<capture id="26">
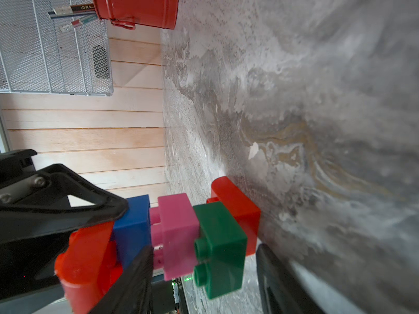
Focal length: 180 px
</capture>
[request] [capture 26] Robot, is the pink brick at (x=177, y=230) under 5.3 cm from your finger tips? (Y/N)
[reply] Y
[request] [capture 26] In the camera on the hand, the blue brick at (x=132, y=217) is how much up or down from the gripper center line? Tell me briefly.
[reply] A correction of 1.2 cm up.
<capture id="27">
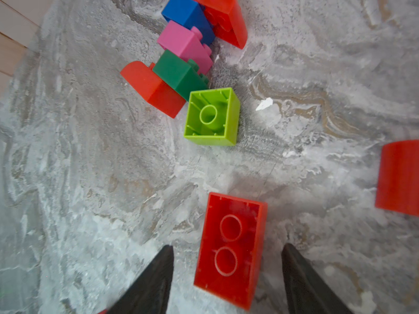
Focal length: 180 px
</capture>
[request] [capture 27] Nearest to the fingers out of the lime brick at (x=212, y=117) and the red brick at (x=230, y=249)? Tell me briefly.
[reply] The red brick is nearest.
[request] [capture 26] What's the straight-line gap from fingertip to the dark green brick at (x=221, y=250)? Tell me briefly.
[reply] approx 2.4 cm
